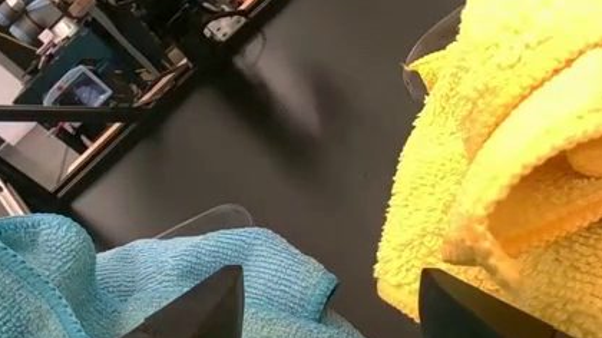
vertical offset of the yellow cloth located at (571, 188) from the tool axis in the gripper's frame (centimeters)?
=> up: 2.9
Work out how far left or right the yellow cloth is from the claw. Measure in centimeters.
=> right: 4.1
